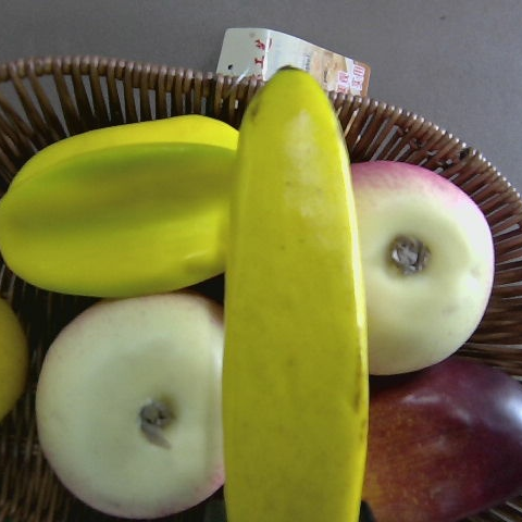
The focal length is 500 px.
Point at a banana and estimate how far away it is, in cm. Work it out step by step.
Location: (295, 356)
Edges: (225, 295), (363, 295)
Span in pixels = 363 - 225 = 138 px
Physical span ≈ 3.2 cm
Distance = focal length · physical span / span in pixels = 500 · 3.2 / 138 = 11.6 cm
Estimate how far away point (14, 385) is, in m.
0.178
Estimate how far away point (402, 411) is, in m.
0.184
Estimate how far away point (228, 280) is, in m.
0.120
